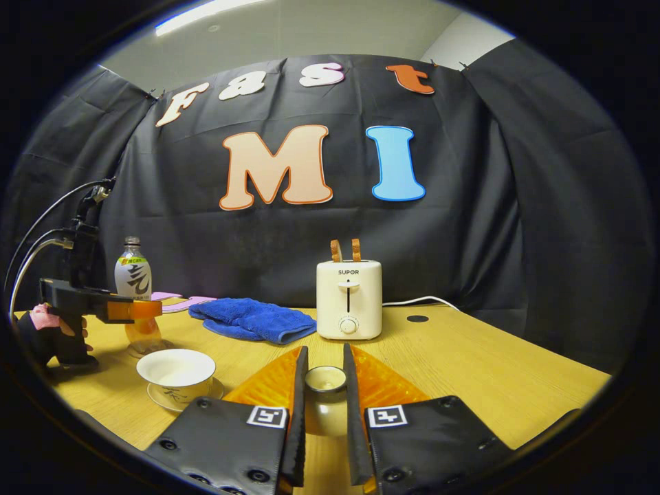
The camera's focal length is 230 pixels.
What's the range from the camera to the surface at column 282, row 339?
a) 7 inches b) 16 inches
b)
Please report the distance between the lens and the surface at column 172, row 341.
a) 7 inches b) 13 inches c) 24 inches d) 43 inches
b)
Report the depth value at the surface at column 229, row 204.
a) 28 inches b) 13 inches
a)
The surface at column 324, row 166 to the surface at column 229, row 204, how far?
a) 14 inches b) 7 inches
a)
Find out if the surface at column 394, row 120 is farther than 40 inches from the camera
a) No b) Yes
a)
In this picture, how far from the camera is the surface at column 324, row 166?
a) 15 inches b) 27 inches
b)
